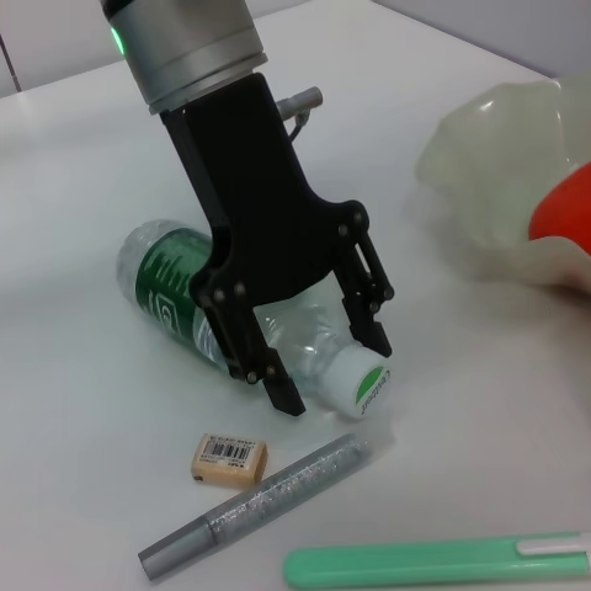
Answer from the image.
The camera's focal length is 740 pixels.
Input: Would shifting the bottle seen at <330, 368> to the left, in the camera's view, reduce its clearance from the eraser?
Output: yes
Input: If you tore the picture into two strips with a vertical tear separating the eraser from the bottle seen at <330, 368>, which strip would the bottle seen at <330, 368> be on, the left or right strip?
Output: right
